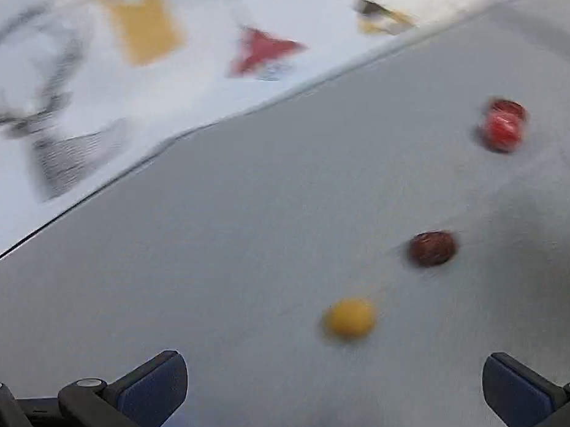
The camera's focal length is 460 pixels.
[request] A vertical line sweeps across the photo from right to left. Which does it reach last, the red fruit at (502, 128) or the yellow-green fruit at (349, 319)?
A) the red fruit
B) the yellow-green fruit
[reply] B)
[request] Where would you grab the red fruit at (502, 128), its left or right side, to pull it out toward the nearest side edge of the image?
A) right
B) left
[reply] A)
